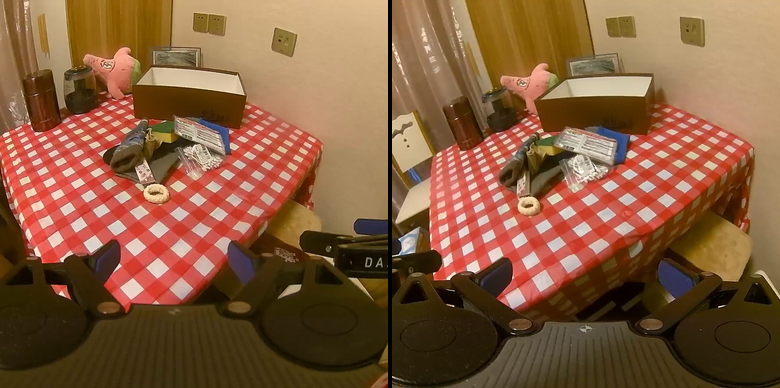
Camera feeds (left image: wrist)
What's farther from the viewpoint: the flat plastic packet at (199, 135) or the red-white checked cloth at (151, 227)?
The flat plastic packet.
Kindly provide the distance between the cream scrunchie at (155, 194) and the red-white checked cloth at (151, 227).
8.2 cm.
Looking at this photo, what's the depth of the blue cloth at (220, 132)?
60.9 cm.
